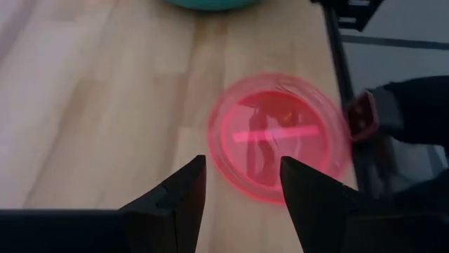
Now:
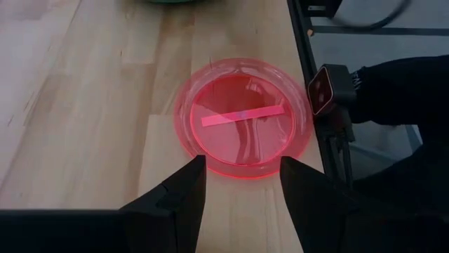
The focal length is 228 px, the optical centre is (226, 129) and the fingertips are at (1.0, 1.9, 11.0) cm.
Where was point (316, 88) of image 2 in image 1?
[356, 112]
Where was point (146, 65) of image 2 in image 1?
[179, 74]
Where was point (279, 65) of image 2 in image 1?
[315, 83]
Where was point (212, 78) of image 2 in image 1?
[246, 92]
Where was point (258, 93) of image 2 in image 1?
[293, 112]
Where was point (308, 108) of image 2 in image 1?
[345, 132]
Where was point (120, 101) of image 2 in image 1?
[151, 109]
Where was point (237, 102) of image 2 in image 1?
[271, 120]
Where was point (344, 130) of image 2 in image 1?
[387, 160]
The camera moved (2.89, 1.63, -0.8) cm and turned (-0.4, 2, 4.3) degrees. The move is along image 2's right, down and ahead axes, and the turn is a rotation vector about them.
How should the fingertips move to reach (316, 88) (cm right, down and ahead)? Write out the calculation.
Same point in image 1: (356, 112)
Lens distortion: small
Corrected for the turn = (356, 112) rotated by (0.4, -2, -4.3) degrees = (344, 102)
Parallax in x = 344 - 316 = 28 px
Pixels from centre = 344 - 226 = 118 px
Depth = (focal length × move right - pixels from centre × move ahead) / parallax = (228 × 2.89 - 118 × (-0.8)) / 28 = (658.92 - (-94.4)) / 28 = 753.32 / 28 = 26.9 cm
Right of the camera = (x - centre x) × depth / focal length = (316 - 226) × 26.9 / 228 = 10.6 cm
Down from the camera = (y - centre y) × depth / focal length = (88 - 129) × 26.9 / 228 = -4.8 cm
From the fingertips = (right, down, depth) - fingertips = (10.6, -4.8, 26.9) - (1.0, 1.9, 11.0) = (9.6, -6.7, 15.9) cm
Would the fingertips close on that exact spot? no
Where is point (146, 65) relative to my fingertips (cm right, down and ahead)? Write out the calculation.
Same point in image 1: (179, 74)
Lens distortion: small
Corrected for the turn = (179, 74) rotated by (0.4, -2, -4.3) degrees = (166, 76)
Parallax in x = 166 - 146 = 20 px
Pixels from centre = 166 - 226 = -60 px
Depth = (focal length × move right - pixels from centre × move ahead) / parallax = (228 × 2.89 - (-60) × (-0.8)) / 20 = (658.92 - 48) / 20 = 610.92 / 20 = 30.5 cm
Right of the camera = (x - centre x) × depth / focal length = (146 - 226) × 30.5 / 228 = -10.7 cm
Down from the camera = (y - centre y) × depth / focal length = (65 - 129) × 30.5 / 228 = -8.6 cm
From the fingertips = (right, down, depth) - fingertips = (-10.7, -8.6, 30.5) - (1.0, 1.9, 11.0) = (-11.7, -10.5, 19.5) cm
Would the fingertips close on that exact spot? no
